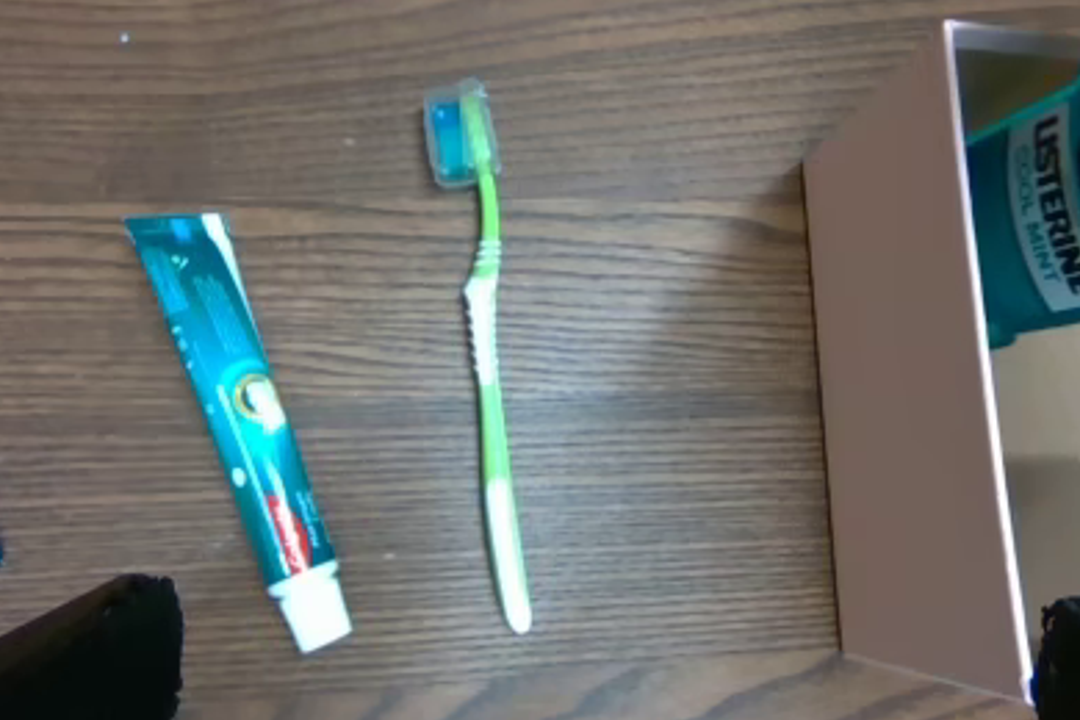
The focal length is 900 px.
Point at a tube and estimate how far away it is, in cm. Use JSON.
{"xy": [178, 239], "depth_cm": 28.7}
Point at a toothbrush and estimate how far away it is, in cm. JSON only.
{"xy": [455, 109], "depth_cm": 31.5}
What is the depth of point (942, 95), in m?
0.254
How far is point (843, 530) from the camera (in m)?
0.310
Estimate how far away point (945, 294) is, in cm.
25.0
